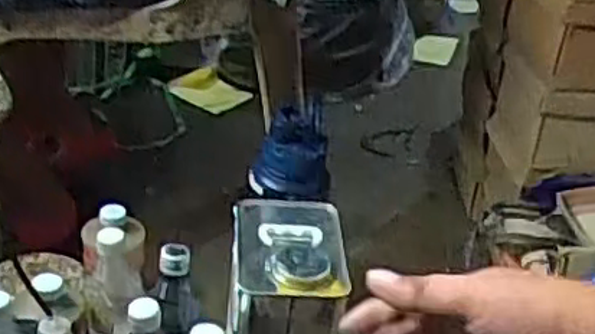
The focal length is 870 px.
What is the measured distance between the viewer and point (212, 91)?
5.290 feet

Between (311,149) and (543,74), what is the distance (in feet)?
0.979

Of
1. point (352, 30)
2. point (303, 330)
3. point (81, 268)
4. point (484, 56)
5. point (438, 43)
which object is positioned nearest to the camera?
point (303, 330)

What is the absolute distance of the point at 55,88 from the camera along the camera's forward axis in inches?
54.00

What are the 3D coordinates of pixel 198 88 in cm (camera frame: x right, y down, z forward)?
(-18.3, -14.4, 160.6)

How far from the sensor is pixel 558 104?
1038mm

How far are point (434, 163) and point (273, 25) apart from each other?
534 millimetres

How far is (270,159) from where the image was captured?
0.948 m

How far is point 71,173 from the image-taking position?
1288 millimetres

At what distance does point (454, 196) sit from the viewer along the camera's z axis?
138.1cm

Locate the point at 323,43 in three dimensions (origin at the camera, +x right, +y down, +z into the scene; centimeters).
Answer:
(4.7, -22.4, 160.3)

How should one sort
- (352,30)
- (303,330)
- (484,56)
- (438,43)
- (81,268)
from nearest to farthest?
(303,330) → (81,268) → (484,56) → (352,30) → (438,43)

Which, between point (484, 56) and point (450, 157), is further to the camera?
point (450, 157)

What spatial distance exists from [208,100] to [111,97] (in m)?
0.175

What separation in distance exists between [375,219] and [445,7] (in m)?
0.817

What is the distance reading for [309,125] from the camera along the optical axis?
36.34 inches

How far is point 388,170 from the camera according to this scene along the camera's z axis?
144.0 cm

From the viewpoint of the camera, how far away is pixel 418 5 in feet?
6.597

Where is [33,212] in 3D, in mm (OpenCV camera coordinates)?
(-341, 59, 1119)

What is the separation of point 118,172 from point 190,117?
0.243 meters

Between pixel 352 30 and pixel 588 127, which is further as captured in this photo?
pixel 352 30

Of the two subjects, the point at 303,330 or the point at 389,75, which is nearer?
the point at 303,330

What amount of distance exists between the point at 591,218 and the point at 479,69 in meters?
0.283
